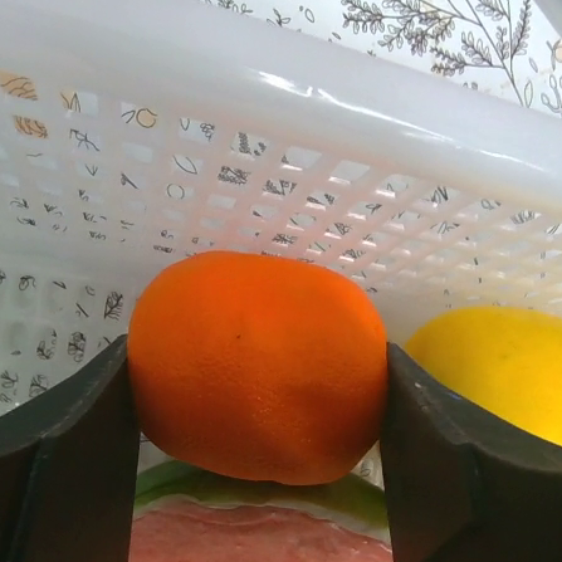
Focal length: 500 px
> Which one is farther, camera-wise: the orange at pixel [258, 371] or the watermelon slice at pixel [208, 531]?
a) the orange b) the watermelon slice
b
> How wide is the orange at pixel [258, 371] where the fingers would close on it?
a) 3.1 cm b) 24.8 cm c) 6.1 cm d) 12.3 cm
c
